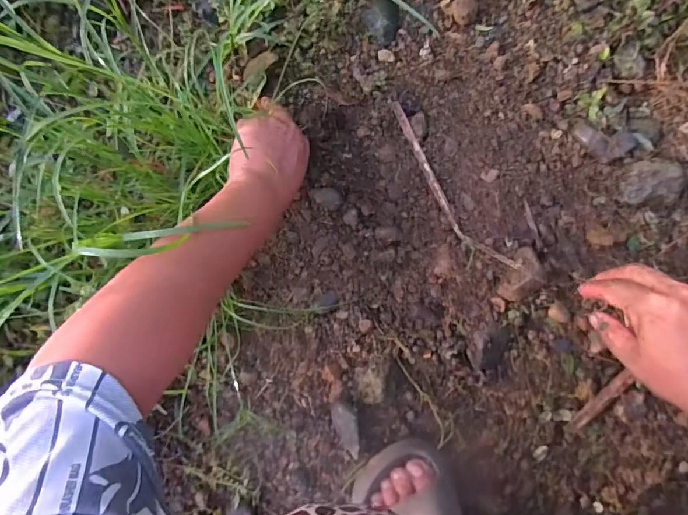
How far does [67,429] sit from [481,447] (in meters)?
0.411

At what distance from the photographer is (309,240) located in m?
0.518

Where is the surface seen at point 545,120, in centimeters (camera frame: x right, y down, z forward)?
(21.8, -14.8, 48.7)

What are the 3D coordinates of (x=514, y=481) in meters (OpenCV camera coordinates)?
(0.184, 0.242, 0.487)

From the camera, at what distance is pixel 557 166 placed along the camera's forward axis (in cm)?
48.4

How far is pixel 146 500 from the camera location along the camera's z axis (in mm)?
222

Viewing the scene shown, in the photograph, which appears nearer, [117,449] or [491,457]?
[117,449]

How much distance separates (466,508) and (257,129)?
45.0cm

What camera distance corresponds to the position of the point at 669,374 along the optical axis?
0.304m

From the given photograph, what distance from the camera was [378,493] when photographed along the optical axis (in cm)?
47.9

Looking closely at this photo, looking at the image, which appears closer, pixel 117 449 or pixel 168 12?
pixel 117 449

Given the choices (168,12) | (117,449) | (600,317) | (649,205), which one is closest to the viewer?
(117,449)

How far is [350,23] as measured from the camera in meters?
0.527

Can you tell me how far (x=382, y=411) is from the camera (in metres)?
0.496

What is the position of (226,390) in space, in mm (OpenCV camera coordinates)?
(-140, 158, 536)

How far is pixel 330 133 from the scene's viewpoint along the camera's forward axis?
1.680ft

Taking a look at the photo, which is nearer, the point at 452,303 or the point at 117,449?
the point at 117,449

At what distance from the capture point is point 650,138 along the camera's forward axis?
470 millimetres

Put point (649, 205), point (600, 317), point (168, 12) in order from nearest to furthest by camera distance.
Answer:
1. point (600, 317)
2. point (649, 205)
3. point (168, 12)

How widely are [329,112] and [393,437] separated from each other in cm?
37.3

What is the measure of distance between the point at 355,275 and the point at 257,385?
0.565 feet

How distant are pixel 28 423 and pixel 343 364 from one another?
323 mm

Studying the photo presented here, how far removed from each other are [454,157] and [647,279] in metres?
0.226
